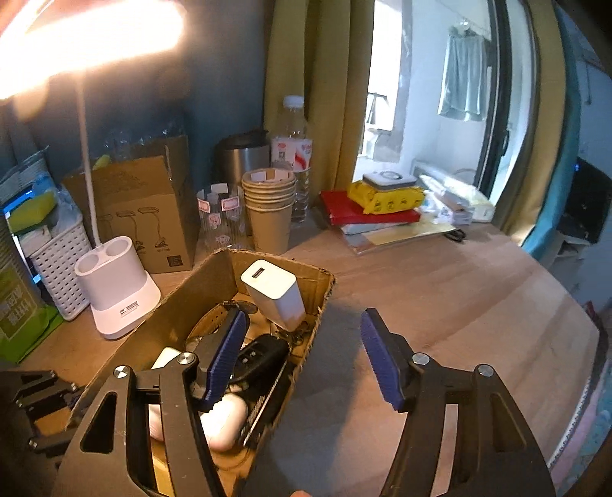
> Could you work out the distance between pixel column 287, row 329 and pixel column 258, row 53 (centimeters)?
39
> Quick one: pixel column 287, row 329 or pixel column 287, row 90, which is farther out from the camera?
pixel column 287, row 90
> Please compare pixel column 401, row 243 and pixel column 196, row 148 and say which is nearer to the camera.
pixel column 196, row 148
> What's the camera's distance to pixel column 258, row 53 (centimeters)?
27
> Tell me how far into the scene pixel column 402, row 250 sits, measured from the camera. Report lengths in centimeters.
37
> Let me know whether pixel column 302, row 217 is farther from the camera than 20 cm. True or false?
True
